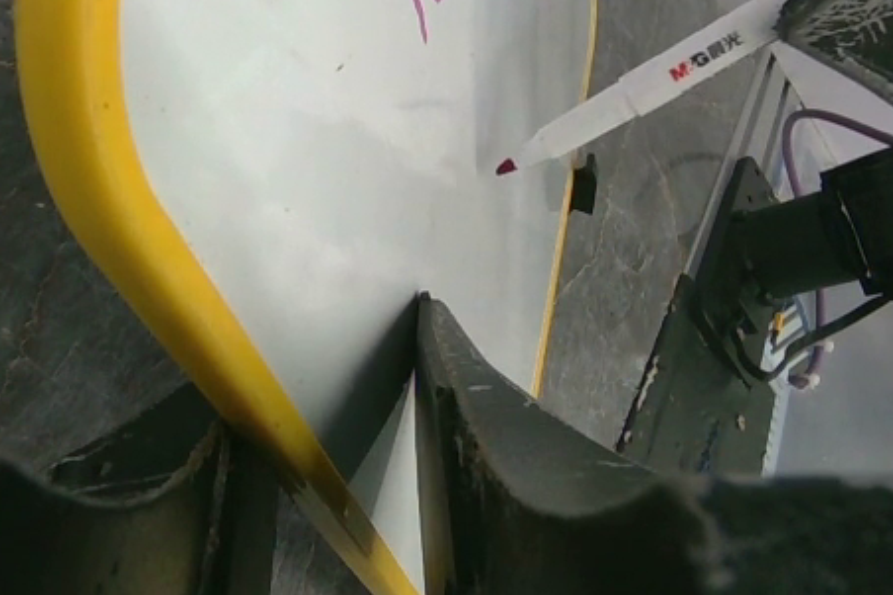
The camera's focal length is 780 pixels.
> In the left-right direction, how far is the marker near [708, 52] from the fingers (cm)?
8 right
> After a 11 cm push forward along its pointing axis, is the end effector still shy of the marker near [708, 52]? True or false?
False
